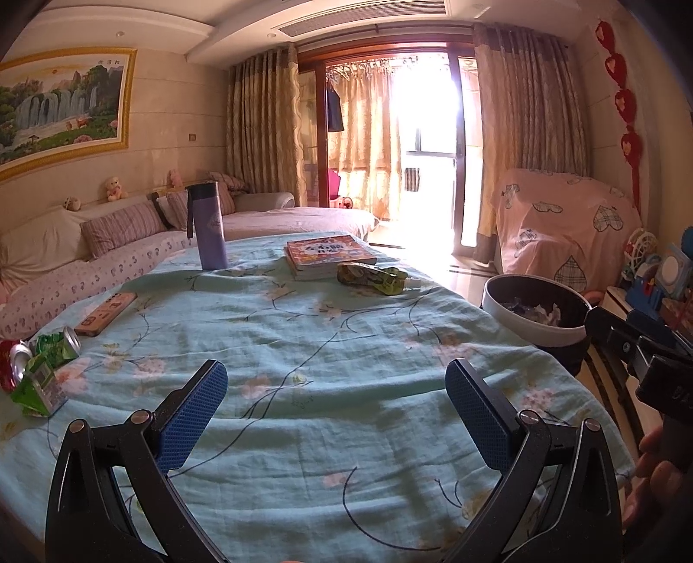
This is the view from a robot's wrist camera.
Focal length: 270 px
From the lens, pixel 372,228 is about 7 ft away.
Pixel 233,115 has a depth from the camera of 8 ft.
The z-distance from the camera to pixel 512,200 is 5 ft.
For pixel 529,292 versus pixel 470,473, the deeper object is pixel 529,292.
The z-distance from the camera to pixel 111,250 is 5 ft.
